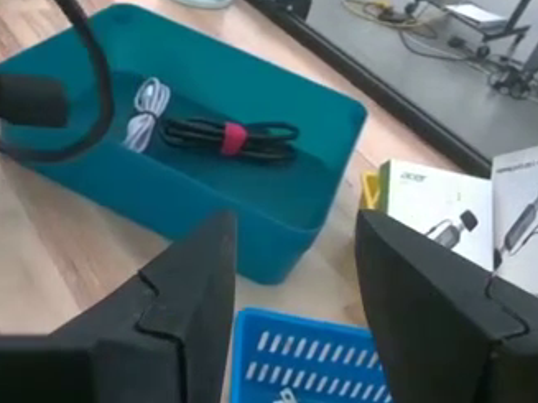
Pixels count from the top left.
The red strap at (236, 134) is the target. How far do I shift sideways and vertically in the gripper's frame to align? 0.020 m left / 0.099 m down
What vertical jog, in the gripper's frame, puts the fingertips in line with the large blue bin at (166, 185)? 0.093 m down
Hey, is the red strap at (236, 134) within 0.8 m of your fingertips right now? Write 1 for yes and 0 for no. 1
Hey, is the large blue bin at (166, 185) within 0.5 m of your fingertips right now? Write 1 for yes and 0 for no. 1
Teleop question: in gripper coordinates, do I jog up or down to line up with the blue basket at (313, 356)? down
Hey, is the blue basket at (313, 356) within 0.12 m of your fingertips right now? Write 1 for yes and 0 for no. 0
